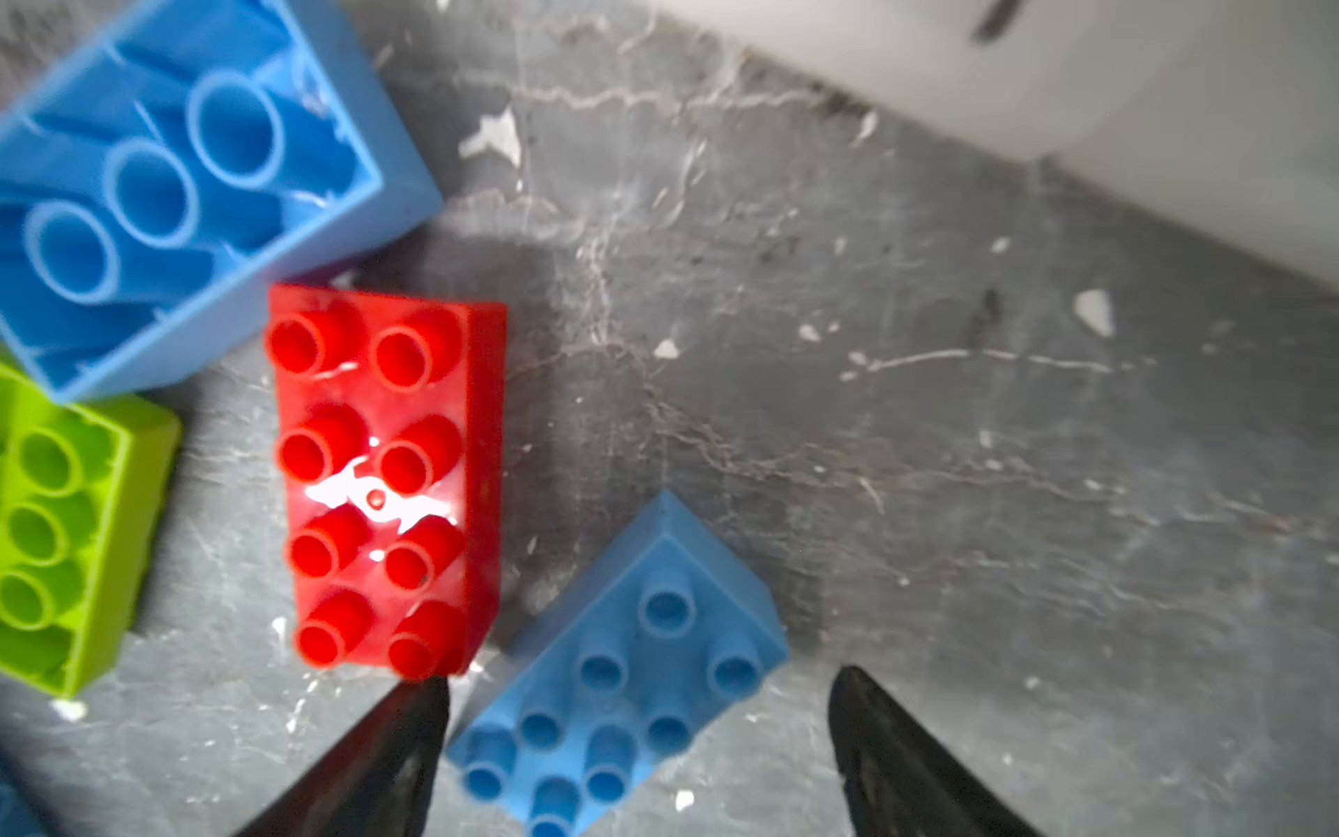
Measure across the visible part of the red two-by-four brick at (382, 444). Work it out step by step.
Real size ~ 6.2 cm
Opposite edges: (377, 665), (386, 296)
Apparent size = sqrt((386 - 377)**2 + (665 - 296)**2) = 369 px
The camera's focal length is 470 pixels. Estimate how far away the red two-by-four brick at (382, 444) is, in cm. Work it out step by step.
Depth = focal length * real size / apparent size = 470 * 6.2 / 369 = 7.9 cm
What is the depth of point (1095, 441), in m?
0.090
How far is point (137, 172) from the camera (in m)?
0.068
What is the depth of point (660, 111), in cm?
8.0
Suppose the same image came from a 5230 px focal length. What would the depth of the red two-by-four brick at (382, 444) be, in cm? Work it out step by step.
Depth = focal length * real size / apparent size = 5230 * 6.2 / 369 = 87.9 cm
